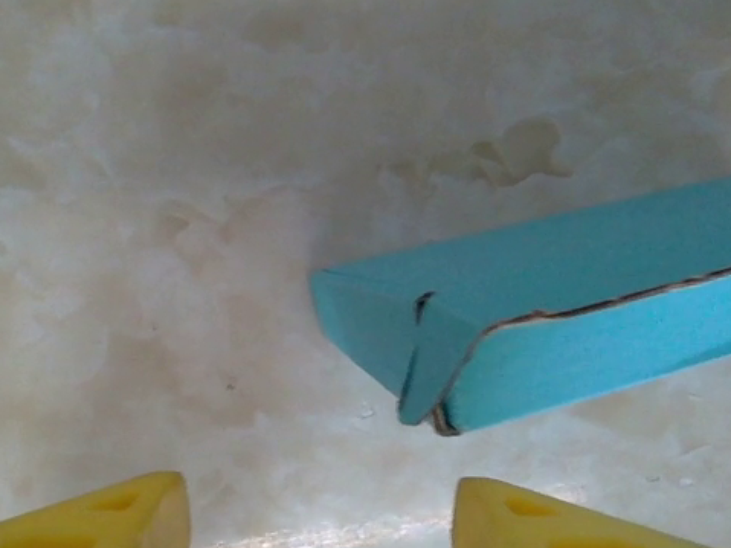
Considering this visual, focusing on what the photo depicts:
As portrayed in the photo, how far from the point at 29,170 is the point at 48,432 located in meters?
0.101

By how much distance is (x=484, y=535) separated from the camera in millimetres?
80

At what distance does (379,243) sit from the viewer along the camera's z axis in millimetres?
249

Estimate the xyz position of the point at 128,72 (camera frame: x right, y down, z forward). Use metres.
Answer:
(-0.092, -0.078, 0.226)

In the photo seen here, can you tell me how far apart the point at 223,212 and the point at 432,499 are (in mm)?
148

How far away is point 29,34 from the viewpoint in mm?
218

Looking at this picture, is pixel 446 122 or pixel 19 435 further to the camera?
pixel 446 122

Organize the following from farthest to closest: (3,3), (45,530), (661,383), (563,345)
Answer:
(661,383) → (3,3) → (563,345) → (45,530)

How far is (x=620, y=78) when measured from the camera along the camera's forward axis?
275mm

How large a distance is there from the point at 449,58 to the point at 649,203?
0.100m

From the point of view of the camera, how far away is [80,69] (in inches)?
8.74

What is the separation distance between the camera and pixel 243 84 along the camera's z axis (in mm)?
236

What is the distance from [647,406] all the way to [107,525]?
262 millimetres

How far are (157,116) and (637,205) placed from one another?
19.4 cm

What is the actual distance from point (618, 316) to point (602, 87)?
18.7 cm

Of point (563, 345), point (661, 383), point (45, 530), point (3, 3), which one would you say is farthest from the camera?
point (661, 383)

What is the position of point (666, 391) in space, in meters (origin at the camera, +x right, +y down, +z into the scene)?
(0.135, 0.053, 0.280)

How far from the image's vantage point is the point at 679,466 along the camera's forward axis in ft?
0.923

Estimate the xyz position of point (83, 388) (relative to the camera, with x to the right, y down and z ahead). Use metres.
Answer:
(-0.109, 0.044, 0.222)

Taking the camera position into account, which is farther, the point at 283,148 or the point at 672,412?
the point at 672,412

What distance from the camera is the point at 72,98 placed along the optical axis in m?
0.221

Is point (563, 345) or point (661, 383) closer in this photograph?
point (563, 345)

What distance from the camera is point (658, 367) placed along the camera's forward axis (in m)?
0.123
